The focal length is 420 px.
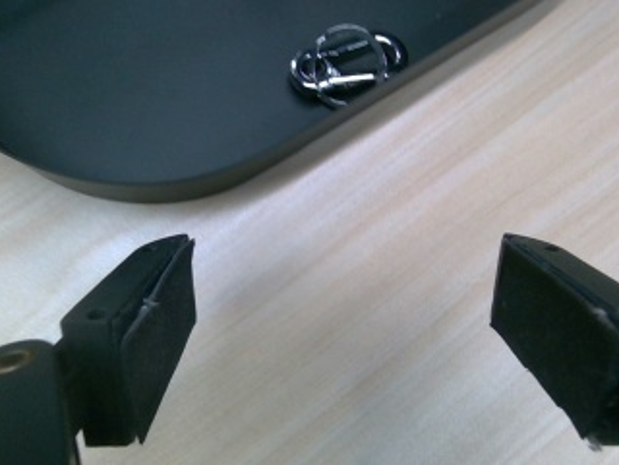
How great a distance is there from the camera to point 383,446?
6.17 inches

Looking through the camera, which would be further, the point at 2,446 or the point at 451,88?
the point at 451,88

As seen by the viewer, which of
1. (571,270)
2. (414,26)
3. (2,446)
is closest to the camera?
(2,446)

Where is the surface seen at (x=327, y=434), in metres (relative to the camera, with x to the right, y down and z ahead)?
(0.007, 0.074, 0.154)

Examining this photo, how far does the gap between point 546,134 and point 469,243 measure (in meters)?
0.062

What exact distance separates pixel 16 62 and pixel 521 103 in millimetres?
205

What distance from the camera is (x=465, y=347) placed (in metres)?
0.167

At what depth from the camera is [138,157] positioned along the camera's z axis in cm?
15.7

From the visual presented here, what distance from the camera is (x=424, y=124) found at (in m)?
0.176

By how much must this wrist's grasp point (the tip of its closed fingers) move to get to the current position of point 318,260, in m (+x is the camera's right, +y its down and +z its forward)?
(-0.005, 0.003, 0.048)

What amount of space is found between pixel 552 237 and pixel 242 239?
0.130 metres

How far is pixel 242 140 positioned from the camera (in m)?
0.163

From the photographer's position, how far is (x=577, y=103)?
0.190 metres

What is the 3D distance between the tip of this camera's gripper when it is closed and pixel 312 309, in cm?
5.1

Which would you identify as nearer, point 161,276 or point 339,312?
point 161,276

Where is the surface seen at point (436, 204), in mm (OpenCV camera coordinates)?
(52, -11, 173)

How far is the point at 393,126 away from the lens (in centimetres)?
17.4

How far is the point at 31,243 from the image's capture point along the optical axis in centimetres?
14.6

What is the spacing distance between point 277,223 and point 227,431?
0.077m

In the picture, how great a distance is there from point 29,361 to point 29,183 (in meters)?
0.112

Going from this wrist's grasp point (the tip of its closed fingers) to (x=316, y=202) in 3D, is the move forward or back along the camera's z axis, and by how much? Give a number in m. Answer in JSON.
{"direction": "forward", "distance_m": 0.051}

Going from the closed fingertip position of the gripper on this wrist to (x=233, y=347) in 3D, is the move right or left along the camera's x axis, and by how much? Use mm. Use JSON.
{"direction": "left", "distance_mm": 36}

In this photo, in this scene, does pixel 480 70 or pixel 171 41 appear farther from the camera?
pixel 480 70

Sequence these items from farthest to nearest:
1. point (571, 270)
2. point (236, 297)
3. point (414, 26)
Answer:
point (414, 26), point (236, 297), point (571, 270)

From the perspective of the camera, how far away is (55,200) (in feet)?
0.490

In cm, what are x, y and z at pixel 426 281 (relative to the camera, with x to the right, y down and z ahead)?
(4.7, 2.0, 16.8)

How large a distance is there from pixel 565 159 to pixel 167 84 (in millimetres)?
171
